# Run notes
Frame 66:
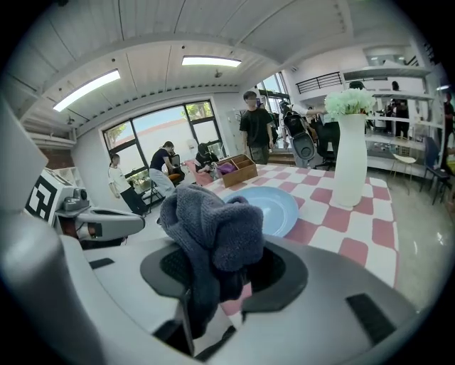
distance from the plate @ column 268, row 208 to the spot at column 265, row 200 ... 42 mm
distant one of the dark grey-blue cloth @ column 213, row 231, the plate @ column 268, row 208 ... the plate
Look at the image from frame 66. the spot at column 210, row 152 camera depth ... 1886 mm
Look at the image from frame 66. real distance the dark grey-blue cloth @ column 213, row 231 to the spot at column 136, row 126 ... 3781 mm
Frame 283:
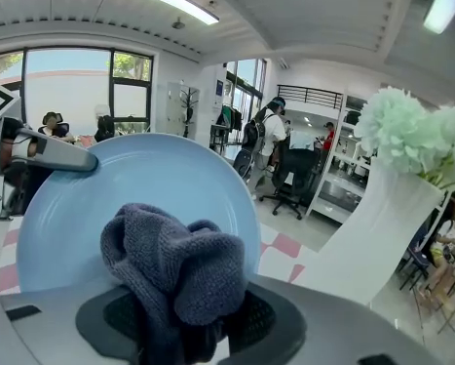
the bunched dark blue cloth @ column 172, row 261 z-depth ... 62 mm
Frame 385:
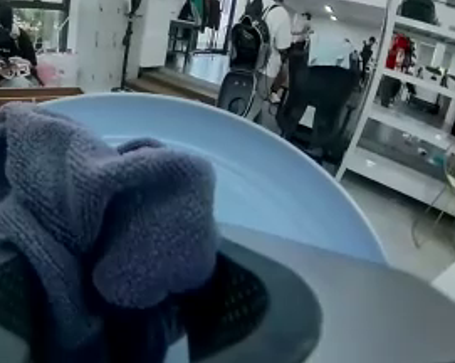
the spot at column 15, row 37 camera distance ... 972 mm
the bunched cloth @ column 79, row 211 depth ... 65 mm
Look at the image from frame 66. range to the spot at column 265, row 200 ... 347 mm
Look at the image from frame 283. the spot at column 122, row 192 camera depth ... 152 mm
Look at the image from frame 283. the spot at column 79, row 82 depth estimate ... 1551 mm
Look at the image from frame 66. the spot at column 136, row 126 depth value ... 2363 mm
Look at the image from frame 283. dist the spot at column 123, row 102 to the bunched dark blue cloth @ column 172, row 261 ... 3542 mm
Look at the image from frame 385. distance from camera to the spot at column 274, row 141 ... 171 mm
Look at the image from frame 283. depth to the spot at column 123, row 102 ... 2386 mm
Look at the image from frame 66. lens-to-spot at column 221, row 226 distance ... 63 mm
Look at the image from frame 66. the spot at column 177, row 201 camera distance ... 79 mm
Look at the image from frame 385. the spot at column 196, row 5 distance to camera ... 3710 mm
